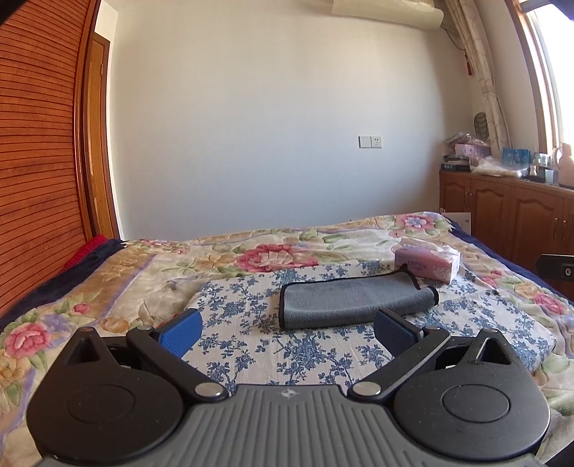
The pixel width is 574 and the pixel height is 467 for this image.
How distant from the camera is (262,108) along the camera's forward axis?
156.9 centimetres

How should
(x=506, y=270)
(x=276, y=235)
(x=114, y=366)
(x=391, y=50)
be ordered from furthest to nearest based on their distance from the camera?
(x=391, y=50), (x=276, y=235), (x=506, y=270), (x=114, y=366)

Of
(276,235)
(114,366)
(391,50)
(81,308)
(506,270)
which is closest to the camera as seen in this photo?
(114,366)

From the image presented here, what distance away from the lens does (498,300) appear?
0.412 m

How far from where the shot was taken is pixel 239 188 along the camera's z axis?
5.652 ft

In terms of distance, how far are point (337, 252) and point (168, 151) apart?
4.639ft

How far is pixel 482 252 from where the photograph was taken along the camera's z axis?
2.305 feet

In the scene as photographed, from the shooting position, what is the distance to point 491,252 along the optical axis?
71.8cm

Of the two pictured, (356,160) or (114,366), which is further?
(356,160)

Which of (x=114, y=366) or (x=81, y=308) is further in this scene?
(x=81, y=308)

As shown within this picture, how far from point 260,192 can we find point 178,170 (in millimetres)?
593

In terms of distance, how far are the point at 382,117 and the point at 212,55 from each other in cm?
125.8

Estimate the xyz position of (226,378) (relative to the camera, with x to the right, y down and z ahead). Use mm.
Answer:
(-84, 171, 319)

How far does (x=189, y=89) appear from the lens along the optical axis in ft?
4.868

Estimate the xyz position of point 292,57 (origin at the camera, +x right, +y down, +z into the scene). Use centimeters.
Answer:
(1.6, -128.4, 146.2)

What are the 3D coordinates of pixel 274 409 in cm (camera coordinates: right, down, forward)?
(-0.3, 3.7, 5.4)

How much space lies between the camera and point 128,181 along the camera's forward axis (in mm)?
1647

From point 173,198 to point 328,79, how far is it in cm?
133.4

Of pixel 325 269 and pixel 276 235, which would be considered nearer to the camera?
pixel 325 269

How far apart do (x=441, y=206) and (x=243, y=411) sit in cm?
211.9

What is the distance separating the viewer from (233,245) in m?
0.968

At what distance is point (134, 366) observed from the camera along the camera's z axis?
8.3cm

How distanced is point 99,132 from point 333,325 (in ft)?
6.422
